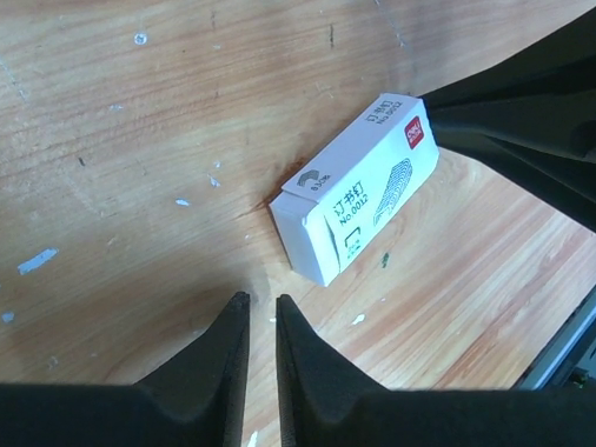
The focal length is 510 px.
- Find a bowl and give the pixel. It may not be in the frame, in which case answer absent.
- absent
- Where in the image do you see the box, and how far from the camera (in millimeters)? It may not be in the frame, in which case answer absent.
- [355, 202], 149 mm
